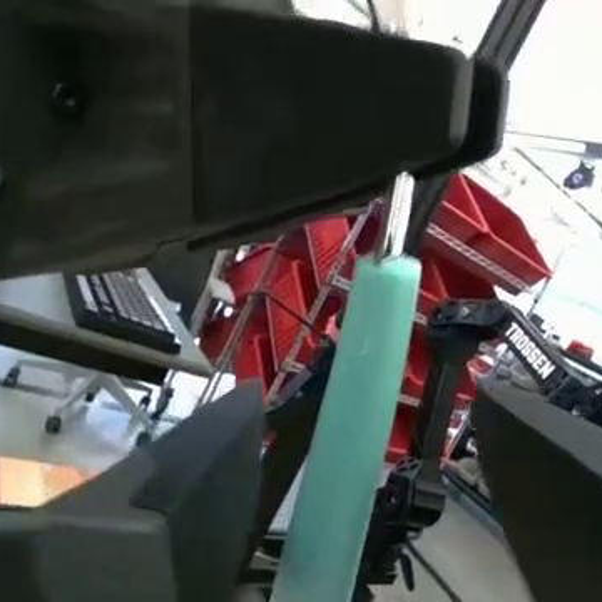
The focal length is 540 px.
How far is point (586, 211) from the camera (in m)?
4.47
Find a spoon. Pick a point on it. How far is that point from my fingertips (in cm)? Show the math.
Where the fingertips would meet: pixel (370, 399), depth ≈ 11.0 cm
Spoon: pixel (358, 402), depth ≈ 8.1 cm
Ahead = object depth - fingertip depth = 8.1 - 11.0 = -2.9 cm
Right of the fingertips ≈ -0.4 cm
Down from the fingertips ≈ -0.5 cm
Distance = sqrt(ahead^2 + right^2 + down^2) = sqrt((-2.9)^2 + (-0.4)^2 + (-0.5)^2) = 3.0 cm
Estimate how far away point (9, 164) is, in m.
0.09
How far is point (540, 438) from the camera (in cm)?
7.9
